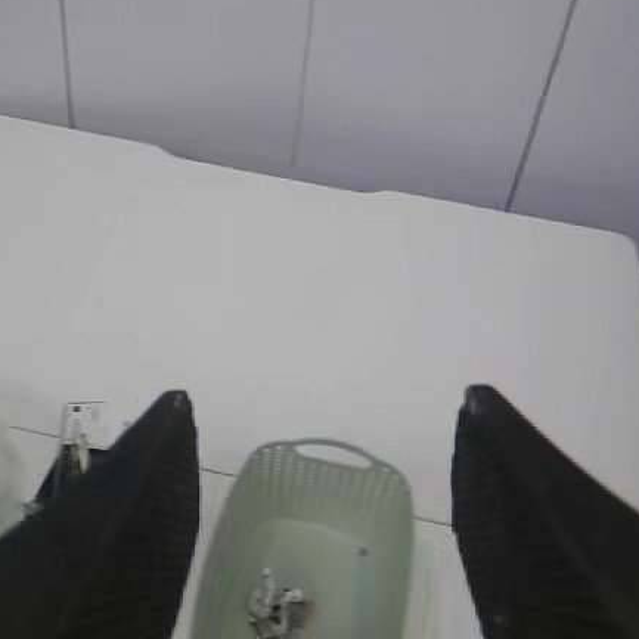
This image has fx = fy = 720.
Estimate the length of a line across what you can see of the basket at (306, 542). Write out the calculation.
Real size ≈ 16.7 cm
Edge pixels: (211, 538), (413, 538)
Apparent size = 413 − 211 = 202 px
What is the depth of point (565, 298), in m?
1.035
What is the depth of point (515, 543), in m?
0.090
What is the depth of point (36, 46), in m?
1.239
